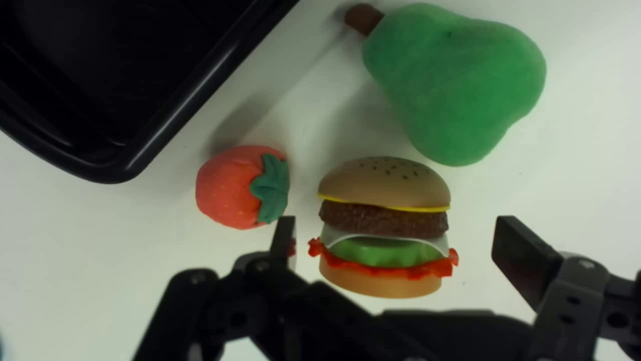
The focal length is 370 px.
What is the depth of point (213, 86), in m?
0.185
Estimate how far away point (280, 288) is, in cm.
10.2
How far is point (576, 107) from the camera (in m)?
0.201
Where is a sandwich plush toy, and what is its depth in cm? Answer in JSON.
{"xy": [384, 221], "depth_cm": 15.7}
